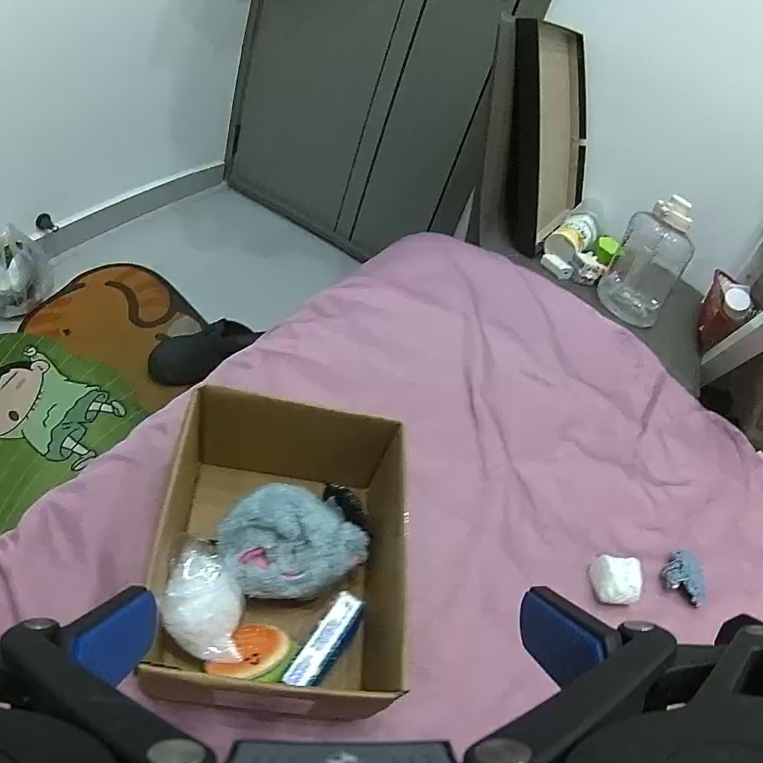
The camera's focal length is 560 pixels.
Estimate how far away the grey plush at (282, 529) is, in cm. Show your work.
Actual size ~ 8.2 cm
Opposite edges: (257, 488), (323, 593)
Size in pixels = sqrt((323 - 257)**2 + (593 - 488)**2) = 124 px
Depth = focal length * actual size / size in pixels = 560 * 8.2 / 124 = 37.0 cm
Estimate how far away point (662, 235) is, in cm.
70.7
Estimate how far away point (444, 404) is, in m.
0.55
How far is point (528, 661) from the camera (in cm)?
40.5
